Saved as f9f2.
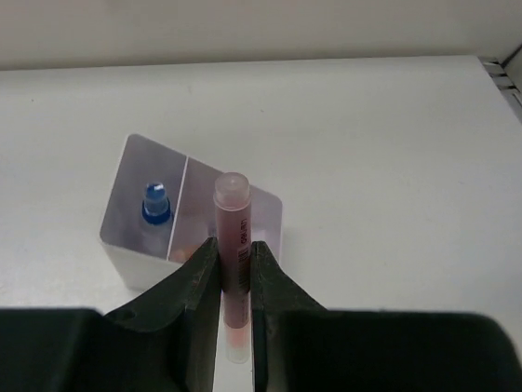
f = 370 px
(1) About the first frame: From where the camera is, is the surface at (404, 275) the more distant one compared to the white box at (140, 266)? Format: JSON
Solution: {"result": true}
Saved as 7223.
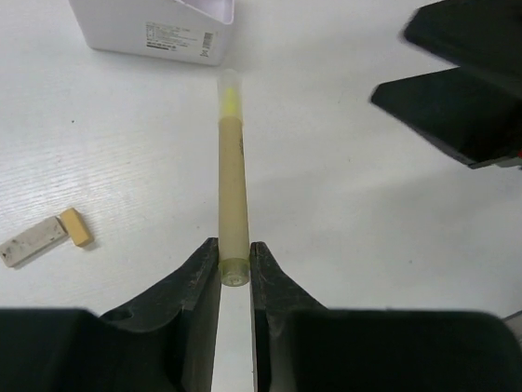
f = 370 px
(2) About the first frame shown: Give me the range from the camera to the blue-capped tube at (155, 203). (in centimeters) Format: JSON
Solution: {"result_cm": 28.1}
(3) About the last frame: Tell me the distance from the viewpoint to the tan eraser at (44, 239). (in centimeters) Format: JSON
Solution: {"result_cm": 31.1}
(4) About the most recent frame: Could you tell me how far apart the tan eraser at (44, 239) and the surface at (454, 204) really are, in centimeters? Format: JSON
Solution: {"result_cm": 43.6}
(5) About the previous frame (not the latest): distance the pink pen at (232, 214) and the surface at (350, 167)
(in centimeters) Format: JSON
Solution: {"result_cm": 40.8}
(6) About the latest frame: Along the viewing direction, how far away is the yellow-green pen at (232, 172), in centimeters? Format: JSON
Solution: {"result_cm": 14.9}
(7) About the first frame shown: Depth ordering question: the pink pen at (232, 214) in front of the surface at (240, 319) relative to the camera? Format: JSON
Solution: {"result": true}
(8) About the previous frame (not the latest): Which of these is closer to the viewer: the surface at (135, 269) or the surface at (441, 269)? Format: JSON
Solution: {"result": "surface at (135, 269)"}
